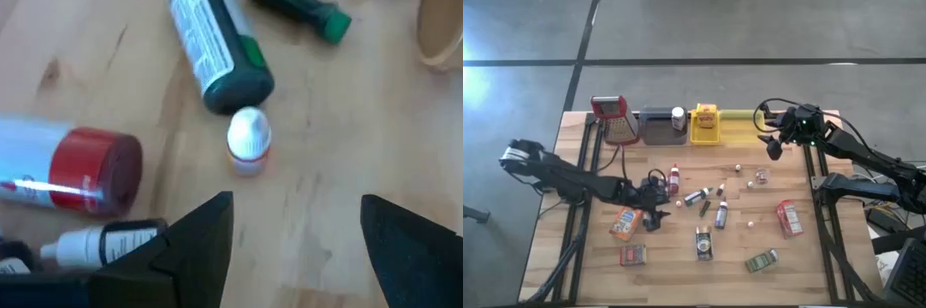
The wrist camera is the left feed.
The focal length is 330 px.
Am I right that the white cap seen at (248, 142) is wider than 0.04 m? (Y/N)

N.

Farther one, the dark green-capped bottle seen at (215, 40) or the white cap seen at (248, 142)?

The dark green-capped bottle.

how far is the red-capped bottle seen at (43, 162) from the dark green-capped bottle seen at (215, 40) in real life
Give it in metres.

0.083 m.

